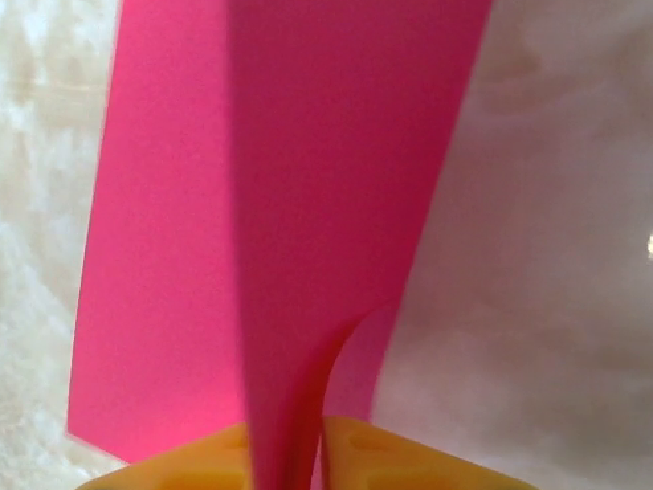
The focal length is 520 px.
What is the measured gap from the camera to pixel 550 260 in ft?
0.34

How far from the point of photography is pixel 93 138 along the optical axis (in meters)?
0.21

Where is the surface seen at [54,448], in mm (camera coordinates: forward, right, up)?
(285, -154, -115)

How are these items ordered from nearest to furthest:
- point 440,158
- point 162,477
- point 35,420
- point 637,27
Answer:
point 162,477 < point 637,27 < point 440,158 < point 35,420

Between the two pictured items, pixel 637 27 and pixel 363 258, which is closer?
pixel 637 27

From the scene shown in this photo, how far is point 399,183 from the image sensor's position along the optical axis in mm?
112

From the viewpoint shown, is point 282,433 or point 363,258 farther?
point 363,258

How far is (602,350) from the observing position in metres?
0.10

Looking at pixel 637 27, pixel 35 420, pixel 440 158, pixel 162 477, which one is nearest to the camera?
pixel 162 477

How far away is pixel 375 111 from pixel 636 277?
5.8 centimetres

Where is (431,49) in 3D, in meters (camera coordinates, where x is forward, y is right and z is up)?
(0.105, 0.021, 0.039)

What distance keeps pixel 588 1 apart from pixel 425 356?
0.08 m

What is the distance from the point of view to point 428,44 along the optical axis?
105 millimetres

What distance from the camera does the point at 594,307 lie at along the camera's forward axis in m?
0.10

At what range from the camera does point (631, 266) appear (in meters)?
0.10

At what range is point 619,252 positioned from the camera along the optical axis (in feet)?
0.31

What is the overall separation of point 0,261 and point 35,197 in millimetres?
75

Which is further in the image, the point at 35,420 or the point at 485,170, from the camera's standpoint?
the point at 35,420

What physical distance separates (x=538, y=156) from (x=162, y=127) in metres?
0.09

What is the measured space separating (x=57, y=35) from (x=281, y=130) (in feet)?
0.53

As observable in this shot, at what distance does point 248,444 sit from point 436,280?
6.0cm

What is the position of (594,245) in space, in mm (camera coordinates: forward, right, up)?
(98, 49, 0)

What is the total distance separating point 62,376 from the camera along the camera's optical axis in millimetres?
264
